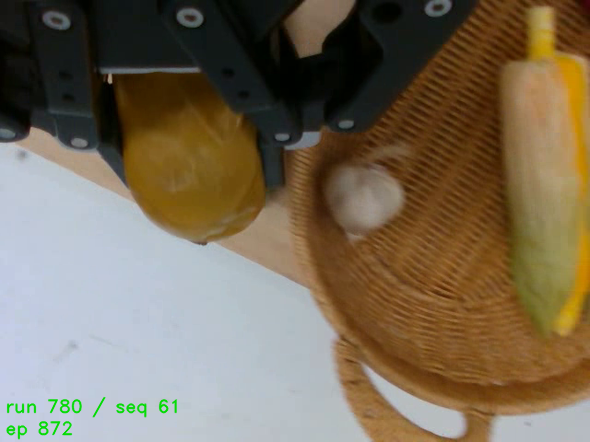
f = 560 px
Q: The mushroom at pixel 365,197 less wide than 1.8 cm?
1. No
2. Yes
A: 1.
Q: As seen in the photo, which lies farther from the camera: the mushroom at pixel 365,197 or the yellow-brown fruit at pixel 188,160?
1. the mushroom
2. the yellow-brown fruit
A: 1.
